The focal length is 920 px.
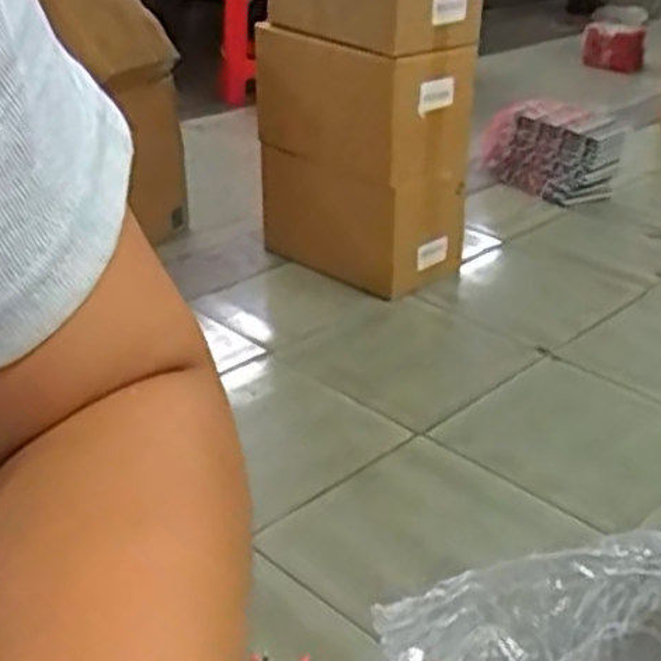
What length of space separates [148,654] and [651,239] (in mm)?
2100

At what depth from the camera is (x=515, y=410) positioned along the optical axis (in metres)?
1.617

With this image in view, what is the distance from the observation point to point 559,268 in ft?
6.608

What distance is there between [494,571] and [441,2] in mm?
1400

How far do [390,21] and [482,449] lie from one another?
2.524 feet

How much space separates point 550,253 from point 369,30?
700 millimetres

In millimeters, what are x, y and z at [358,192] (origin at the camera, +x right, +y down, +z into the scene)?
(58, -280, 1883)

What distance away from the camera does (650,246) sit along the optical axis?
2.114 metres

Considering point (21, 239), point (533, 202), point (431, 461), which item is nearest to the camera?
point (21, 239)

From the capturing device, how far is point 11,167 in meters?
0.224

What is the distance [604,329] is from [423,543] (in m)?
0.692

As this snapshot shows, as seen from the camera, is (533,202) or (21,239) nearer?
(21,239)

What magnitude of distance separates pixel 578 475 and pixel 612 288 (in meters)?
0.573

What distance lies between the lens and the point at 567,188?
2.290m

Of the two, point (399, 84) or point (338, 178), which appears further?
point (338, 178)

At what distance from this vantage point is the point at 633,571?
0.459 m

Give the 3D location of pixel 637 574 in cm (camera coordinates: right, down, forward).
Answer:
(15.8, 12.6, 46.6)

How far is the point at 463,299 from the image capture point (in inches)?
79.42

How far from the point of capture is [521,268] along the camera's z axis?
6.807ft

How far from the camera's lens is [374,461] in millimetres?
1534

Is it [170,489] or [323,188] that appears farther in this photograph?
[323,188]

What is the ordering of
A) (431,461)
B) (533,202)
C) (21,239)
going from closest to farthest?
(21,239) → (431,461) → (533,202)

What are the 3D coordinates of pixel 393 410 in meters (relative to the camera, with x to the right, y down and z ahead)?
(0.112, 0.141, 1.621)
